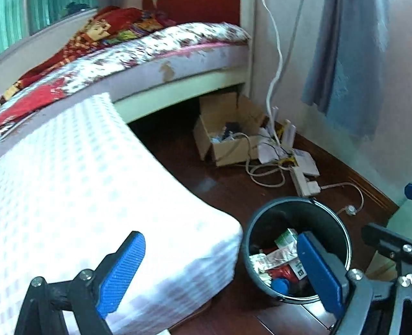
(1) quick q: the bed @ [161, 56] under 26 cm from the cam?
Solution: No
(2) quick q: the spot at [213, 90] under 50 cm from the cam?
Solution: No
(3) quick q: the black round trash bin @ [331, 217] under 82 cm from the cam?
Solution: Yes
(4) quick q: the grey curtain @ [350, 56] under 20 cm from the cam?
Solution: No
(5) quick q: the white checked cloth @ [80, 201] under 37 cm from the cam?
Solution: Yes
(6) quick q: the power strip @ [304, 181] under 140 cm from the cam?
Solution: Yes
